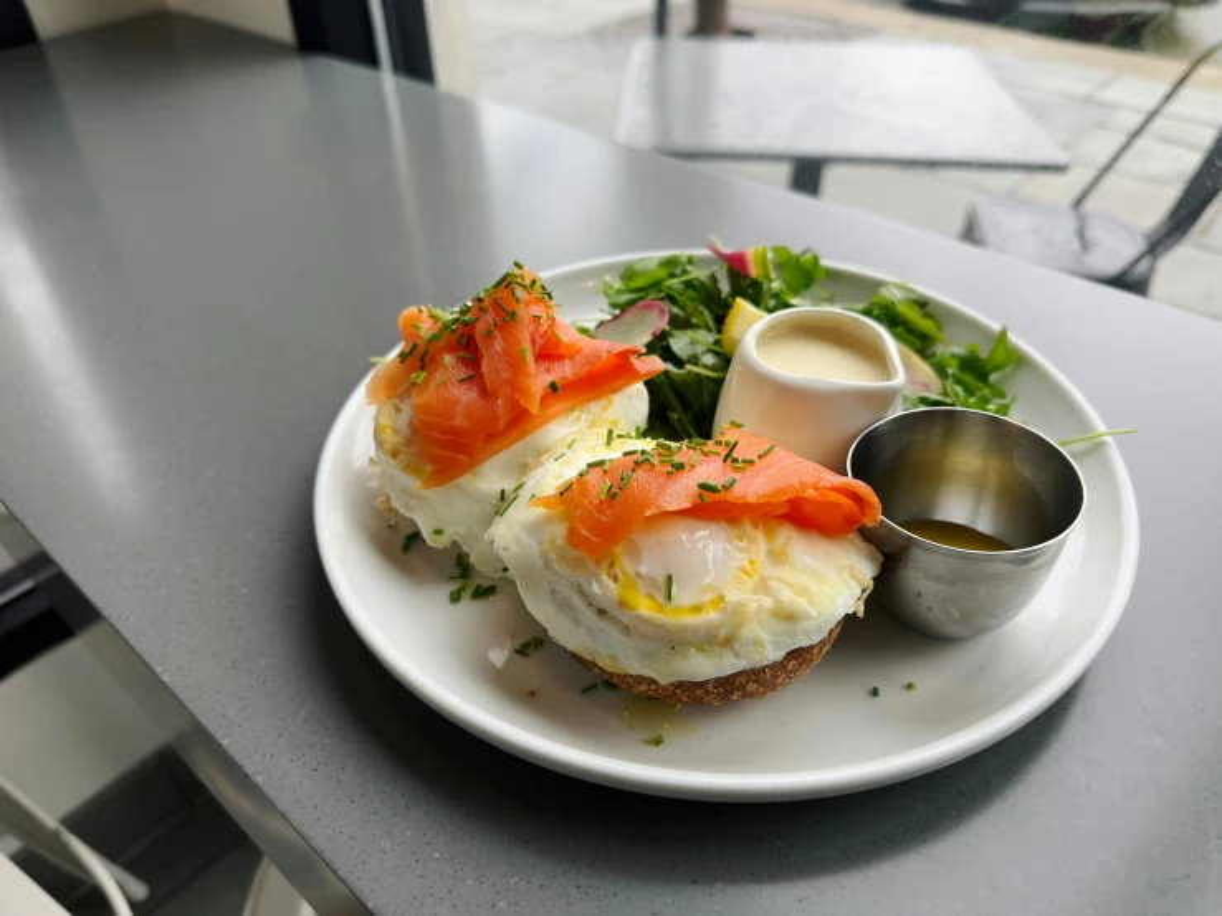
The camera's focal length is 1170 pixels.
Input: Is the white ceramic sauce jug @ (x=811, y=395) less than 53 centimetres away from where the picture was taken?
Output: Yes
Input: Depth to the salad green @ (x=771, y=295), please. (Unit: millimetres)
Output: 490
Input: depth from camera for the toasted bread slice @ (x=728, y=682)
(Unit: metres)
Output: 0.34
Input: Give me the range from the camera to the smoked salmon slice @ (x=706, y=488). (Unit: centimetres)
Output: 33
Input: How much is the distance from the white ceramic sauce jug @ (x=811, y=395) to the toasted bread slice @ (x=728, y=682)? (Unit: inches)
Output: 4
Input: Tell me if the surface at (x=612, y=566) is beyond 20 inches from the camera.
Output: No
